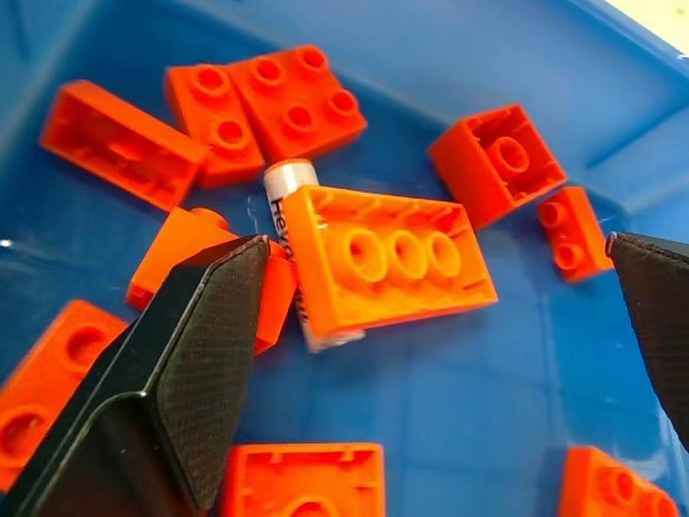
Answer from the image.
[request] in the photo, does the orange brick at x=387, y=261 have to go down or up to get to the batteries?
A: up
B: down
[reply] A
[request] Is the orange brick at x=387, y=261 narrower than a width of 1.5 cm?
A: Yes
B: No
[reply] B
